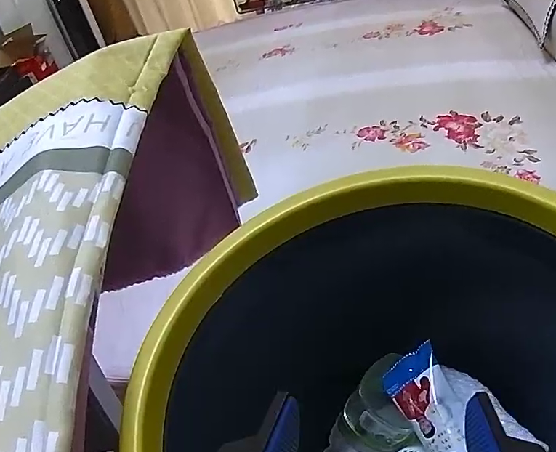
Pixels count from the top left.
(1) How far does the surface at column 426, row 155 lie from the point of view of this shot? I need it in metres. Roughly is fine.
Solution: 0.96 metres.
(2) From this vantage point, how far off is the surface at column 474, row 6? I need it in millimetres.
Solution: 1598 millimetres.
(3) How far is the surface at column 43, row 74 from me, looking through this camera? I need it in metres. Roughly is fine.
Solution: 2.10 metres.
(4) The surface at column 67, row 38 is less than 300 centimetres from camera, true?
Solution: Yes.
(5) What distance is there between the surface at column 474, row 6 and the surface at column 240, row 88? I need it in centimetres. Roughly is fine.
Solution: 103 centimetres.
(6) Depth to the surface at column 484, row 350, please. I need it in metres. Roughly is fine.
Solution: 0.23 metres.
